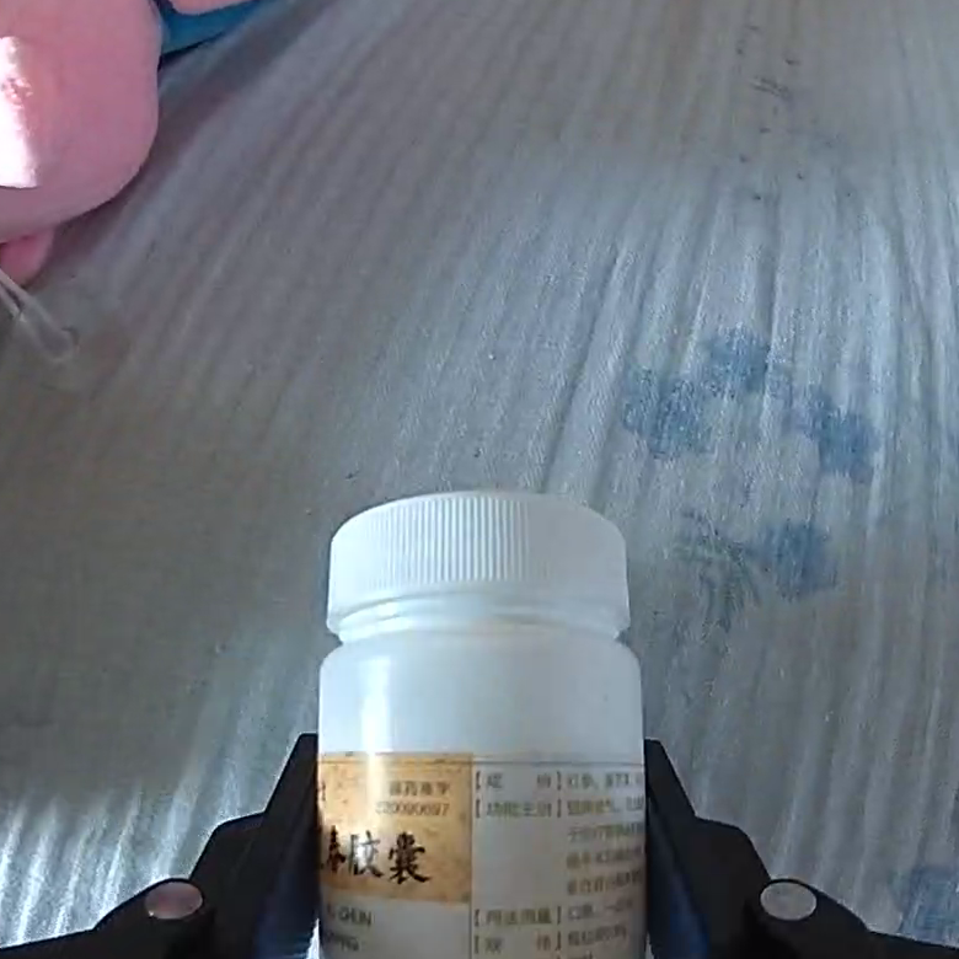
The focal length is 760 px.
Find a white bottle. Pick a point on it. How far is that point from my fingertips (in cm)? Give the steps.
Where the fingertips would meet: pixel (477, 776), depth ≈ 12.9 cm
White bottle: pixel (483, 707), depth ≈ 8.3 cm
Forward = object depth - fingertip depth = 8.3 - 12.9 = -4.6 cm
Right of the fingertips ≈ 0.0 cm
Down from the fingertips ≈ -2.1 cm
Straight-line distance = sqrt(forward^2 + right^2 + down^2) = sqrt((-4.6)^2 + 0.0^2 + (-2.1)^2) = 5.1 cm
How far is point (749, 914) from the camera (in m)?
0.070
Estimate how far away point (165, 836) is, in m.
0.146
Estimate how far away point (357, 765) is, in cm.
8.5
